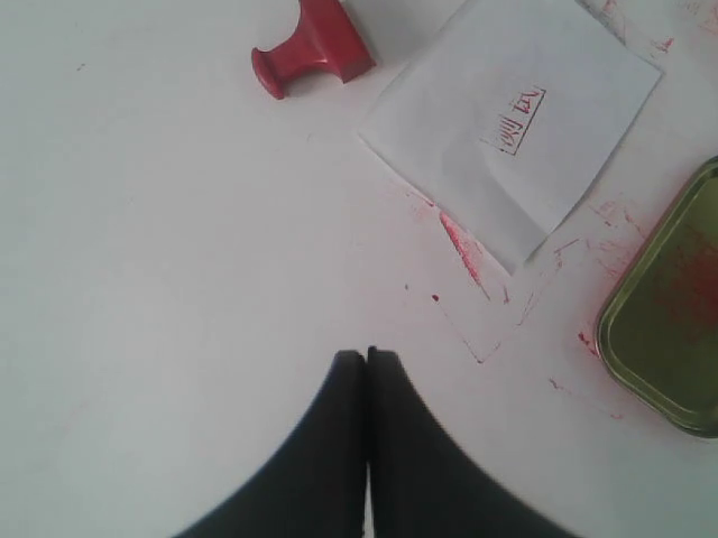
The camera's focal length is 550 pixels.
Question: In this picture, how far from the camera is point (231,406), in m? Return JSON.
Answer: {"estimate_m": 0.26}

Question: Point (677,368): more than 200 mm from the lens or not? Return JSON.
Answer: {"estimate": true}

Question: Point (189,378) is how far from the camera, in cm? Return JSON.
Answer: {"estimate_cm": 27}

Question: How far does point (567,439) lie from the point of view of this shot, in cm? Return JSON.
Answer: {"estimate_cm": 27}

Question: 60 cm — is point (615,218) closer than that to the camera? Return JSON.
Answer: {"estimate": true}

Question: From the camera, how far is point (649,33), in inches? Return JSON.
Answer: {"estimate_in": 12}

